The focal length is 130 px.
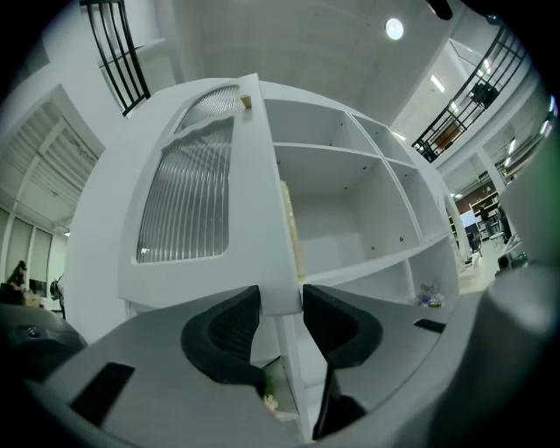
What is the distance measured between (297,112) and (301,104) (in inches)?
1.53

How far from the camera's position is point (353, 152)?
0.352m

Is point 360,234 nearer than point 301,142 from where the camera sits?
Yes

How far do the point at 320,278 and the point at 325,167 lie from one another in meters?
0.349

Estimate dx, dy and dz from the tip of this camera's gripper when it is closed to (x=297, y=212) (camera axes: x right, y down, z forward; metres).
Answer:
(0.064, -0.098, 0.415)

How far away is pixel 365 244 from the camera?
490 millimetres

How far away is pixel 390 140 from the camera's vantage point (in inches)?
20.79

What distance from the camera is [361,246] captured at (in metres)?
0.505

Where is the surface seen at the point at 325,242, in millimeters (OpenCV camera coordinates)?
(178, 76, 494)

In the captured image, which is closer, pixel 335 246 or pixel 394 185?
pixel 394 185

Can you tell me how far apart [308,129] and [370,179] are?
386mm

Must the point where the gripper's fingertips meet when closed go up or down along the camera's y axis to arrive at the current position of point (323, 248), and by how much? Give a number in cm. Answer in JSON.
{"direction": "down", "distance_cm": 4.5}

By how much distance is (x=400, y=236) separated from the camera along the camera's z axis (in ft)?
1.107

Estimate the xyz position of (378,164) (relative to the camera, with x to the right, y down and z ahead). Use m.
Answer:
(0.352, -0.212, 0.386)

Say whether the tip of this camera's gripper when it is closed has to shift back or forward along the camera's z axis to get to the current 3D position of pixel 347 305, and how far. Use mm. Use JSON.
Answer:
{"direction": "back", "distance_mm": 51}

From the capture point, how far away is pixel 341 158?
1.221 ft

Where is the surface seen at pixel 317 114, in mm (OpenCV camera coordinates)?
(171, -503, 494)

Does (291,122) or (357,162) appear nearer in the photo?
(357,162)

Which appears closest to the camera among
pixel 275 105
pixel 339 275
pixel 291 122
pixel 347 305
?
pixel 347 305

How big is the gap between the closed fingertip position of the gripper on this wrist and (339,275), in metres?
0.150

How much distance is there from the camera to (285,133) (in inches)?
22.74

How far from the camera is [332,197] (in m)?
0.574

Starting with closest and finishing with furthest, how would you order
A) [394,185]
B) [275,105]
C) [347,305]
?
[347,305], [394,185], [275,105]

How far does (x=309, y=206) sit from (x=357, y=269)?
1.180ft

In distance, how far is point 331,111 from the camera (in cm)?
48.2

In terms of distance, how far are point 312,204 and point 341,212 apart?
0.450ft

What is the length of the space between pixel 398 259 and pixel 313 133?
0.656m
